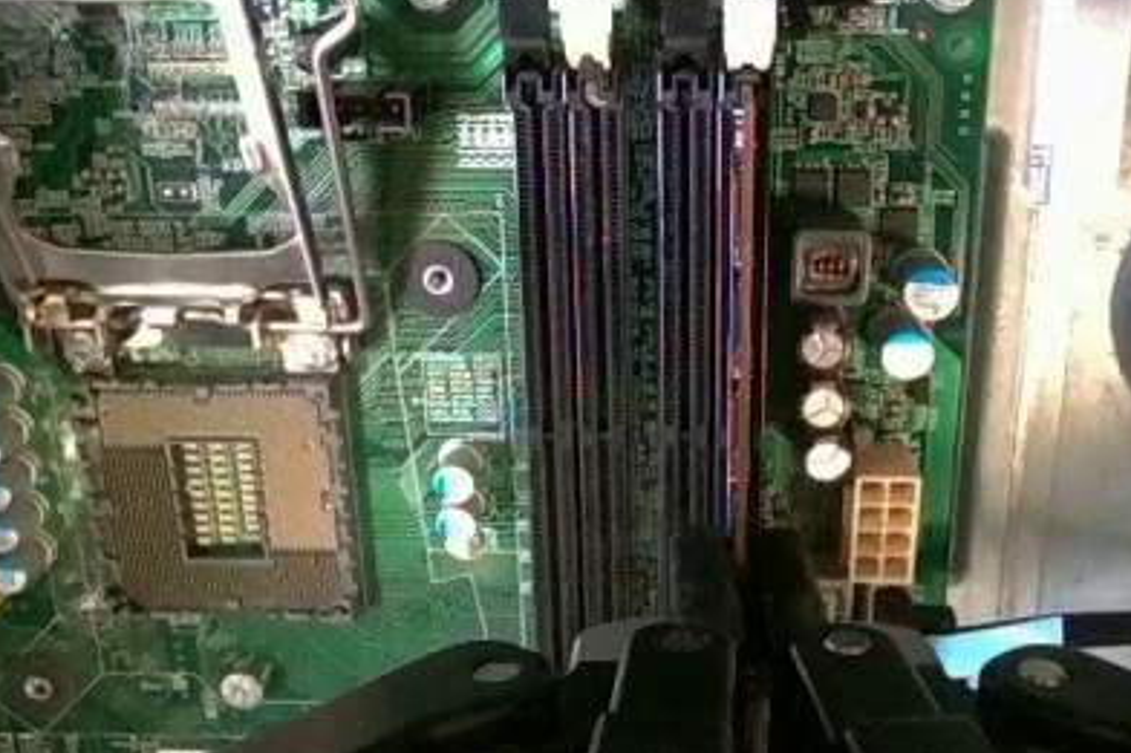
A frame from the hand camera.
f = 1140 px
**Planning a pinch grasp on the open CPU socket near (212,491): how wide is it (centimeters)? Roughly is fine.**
4

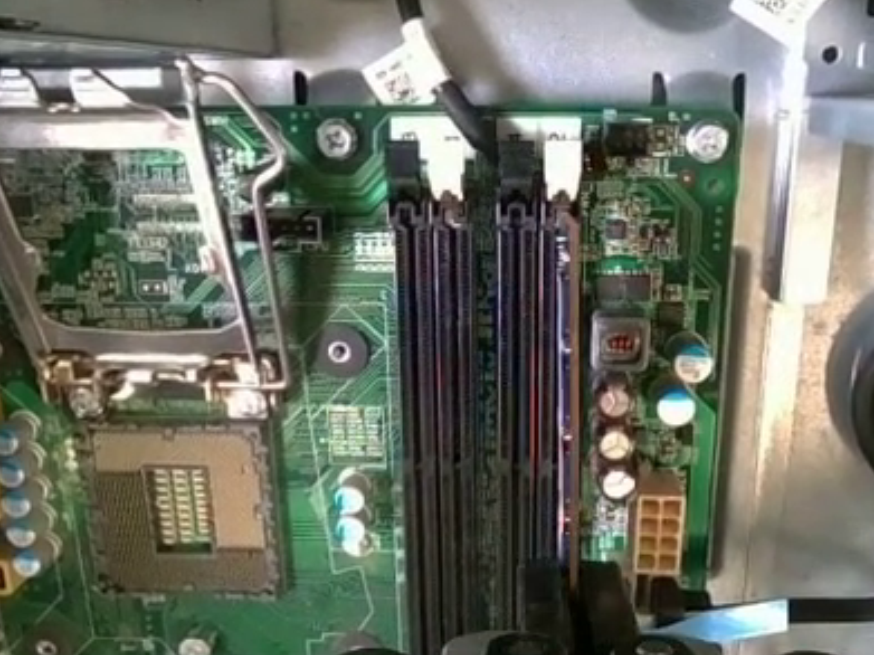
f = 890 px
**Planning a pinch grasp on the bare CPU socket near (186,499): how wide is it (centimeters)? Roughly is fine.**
4

